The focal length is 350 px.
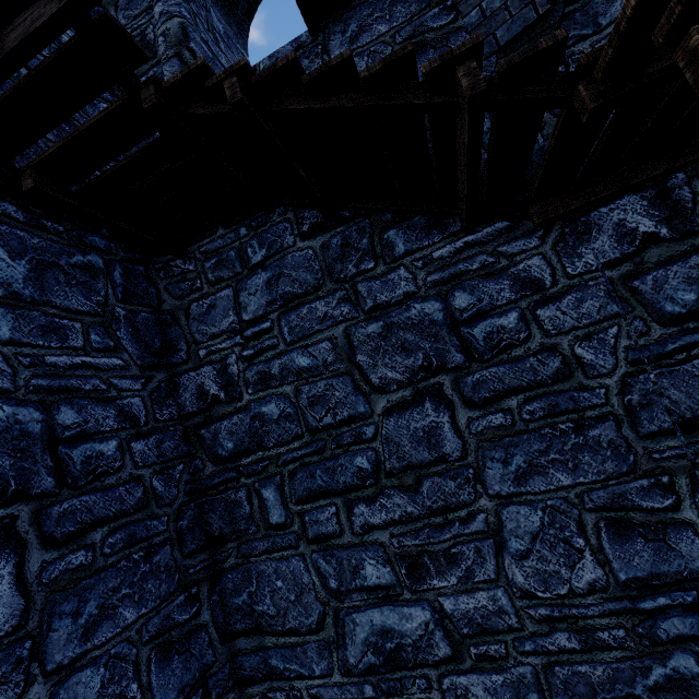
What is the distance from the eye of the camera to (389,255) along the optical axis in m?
3.71

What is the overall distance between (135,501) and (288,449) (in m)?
1.55

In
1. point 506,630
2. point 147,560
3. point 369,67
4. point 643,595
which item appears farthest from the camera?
point 147,560

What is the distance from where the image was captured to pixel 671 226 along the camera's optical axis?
2.98 metres

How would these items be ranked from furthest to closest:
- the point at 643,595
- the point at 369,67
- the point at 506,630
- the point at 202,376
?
the point at 202,376 → the point at 506,630 → the point at 643,595 → the point at 369,67

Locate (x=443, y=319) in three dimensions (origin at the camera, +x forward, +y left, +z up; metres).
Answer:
(3.49, -0.94, 0.30)

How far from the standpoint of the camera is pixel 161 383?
417 cm

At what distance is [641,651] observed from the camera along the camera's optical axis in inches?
110

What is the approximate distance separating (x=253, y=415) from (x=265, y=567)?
1.65 m

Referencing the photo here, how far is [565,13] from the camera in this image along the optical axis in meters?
3.38

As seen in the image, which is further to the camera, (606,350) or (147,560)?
(147,560)

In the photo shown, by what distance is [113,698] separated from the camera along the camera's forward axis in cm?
275

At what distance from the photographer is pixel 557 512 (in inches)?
120

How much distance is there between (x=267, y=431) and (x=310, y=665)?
241 centimetres

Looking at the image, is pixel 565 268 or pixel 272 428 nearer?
pixel 565 268

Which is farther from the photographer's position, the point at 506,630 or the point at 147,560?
the point at 147,560

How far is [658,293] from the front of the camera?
2.96 m

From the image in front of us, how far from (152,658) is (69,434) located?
6.98 ft

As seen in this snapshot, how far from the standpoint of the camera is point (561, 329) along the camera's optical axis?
10.4 ft

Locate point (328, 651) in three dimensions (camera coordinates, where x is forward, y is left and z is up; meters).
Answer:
(3.55, 0.22, -3.07)

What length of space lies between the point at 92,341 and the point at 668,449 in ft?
17.7

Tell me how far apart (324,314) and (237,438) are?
178 cm

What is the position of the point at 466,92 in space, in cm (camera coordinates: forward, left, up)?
(181, -61, 133)
